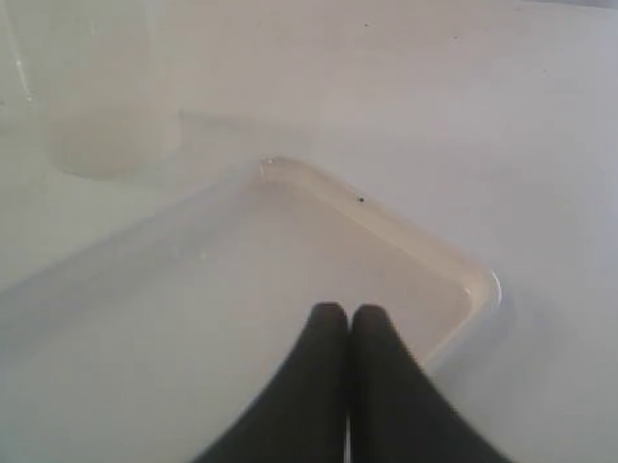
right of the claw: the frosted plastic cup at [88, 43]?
No
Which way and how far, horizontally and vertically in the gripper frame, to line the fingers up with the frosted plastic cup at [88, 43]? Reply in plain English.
The sideways and vertical offset from the gripper's axis to the frosted plastic cup at [88, 43] is 12.6 cm left and 3.3 cm up.
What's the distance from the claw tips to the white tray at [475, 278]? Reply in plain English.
From the end effector fingertips to the white tray at [475, 278] it is 21.1 cm.
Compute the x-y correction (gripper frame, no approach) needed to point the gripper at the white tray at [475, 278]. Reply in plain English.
The sideways and vertical offset from the gripper's axis to the white tray at [475, 278] is 6.7 cm right and 7.6 cm down.
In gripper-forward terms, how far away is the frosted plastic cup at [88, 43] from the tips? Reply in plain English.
The gripper's remaining advance to be level with the frosted plastic cup at [88, 43] is 23.3 cm.
